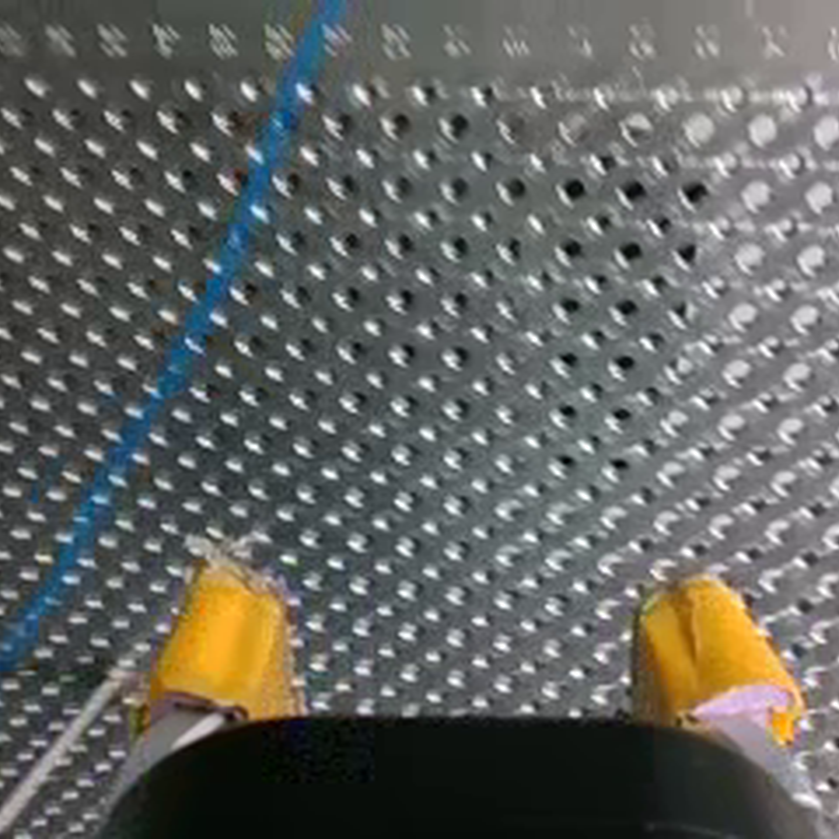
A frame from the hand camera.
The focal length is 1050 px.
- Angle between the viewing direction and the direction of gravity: 25°
